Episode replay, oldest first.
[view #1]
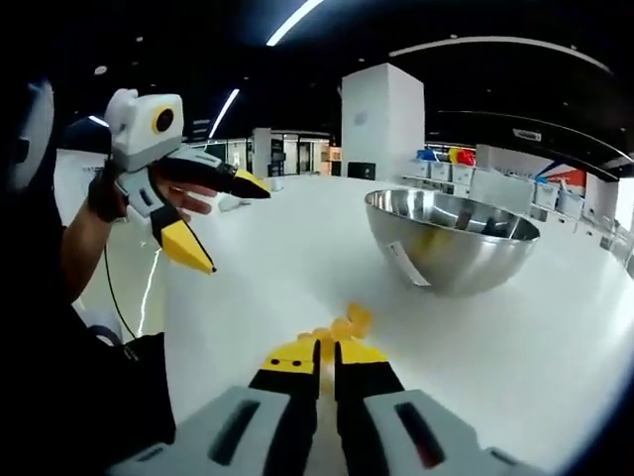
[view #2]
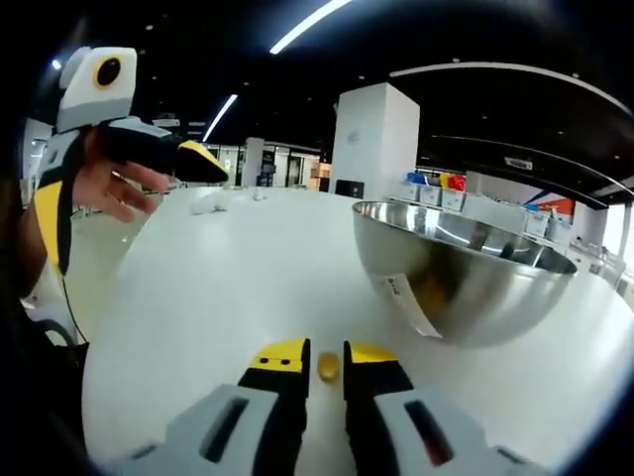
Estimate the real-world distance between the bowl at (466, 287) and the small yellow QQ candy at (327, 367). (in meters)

0.09

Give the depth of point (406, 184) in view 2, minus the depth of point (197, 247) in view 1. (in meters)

2.45

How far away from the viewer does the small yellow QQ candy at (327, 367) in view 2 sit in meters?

0.11

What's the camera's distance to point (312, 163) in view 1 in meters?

5.83

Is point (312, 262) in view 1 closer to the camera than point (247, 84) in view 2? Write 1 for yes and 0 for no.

1

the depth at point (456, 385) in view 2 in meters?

0.09

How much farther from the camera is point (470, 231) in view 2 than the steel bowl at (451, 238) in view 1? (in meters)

0.06

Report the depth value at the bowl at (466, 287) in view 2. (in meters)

0.07

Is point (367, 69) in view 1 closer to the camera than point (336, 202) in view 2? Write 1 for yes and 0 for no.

0

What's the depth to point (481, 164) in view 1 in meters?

5.83

